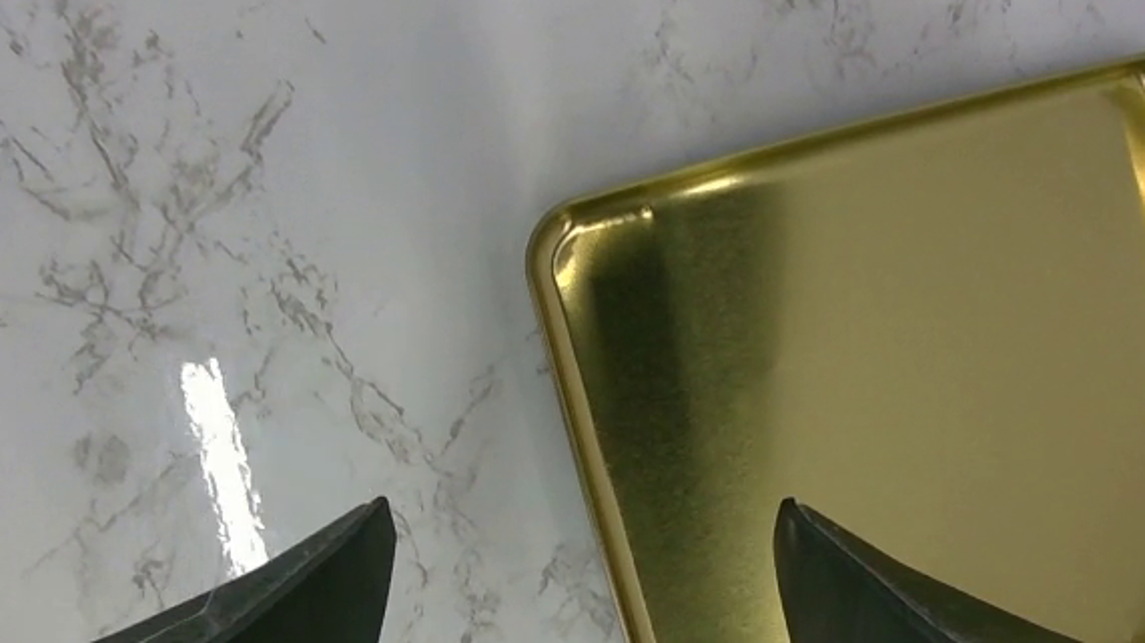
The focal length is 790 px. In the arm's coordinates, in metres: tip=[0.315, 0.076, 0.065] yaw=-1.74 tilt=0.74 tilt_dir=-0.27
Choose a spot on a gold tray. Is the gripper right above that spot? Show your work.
Gold tray: at (929, 323)
Going straight down, the gripper lands at: (561, 472)
Offset right in the picture: about 0.096 m
Offset up in the picture: about 0.038 m
Picture right, in the arm's axes = (cos(yaw), sin(yaw)) = (cos(-1.74), sin(-1.74)) = (-0.168, -0.986)
Picture up, in the arm's axes = (-sin(yaw), cos(yaw)) = (0.986, -0.168)
Move = offset right * picture right + offset up * picture up = 0.096 * (-0.168, -0.986) + 0.038 * (0.986, -0.168) = (0.021, -0.101) m
New position = tip + move = (0.315, 0.076) + (0.021, -0.101) = (0.336, -0.025) m
Length of the move = sqrt(0.021^2 + (-0.101)^2) = 0.103 m
Lined up (within 0.02 m)? 0.103 >= 0.02, so no
